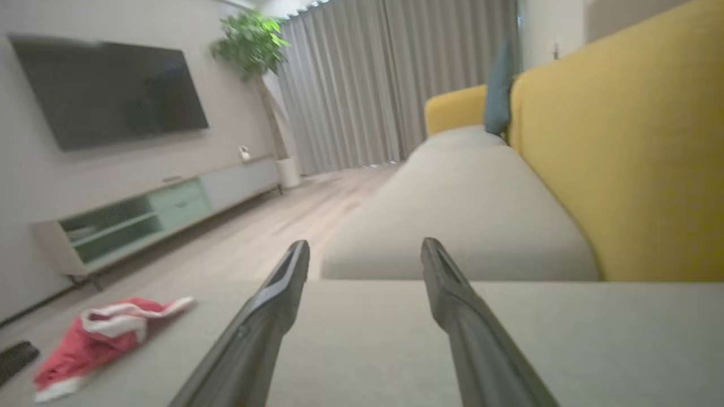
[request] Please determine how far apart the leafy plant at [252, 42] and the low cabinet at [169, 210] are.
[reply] ~2.16 meters
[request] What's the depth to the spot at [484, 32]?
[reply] It's 2.94 meters away.
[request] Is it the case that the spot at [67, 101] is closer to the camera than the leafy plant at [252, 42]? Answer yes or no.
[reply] Yes.
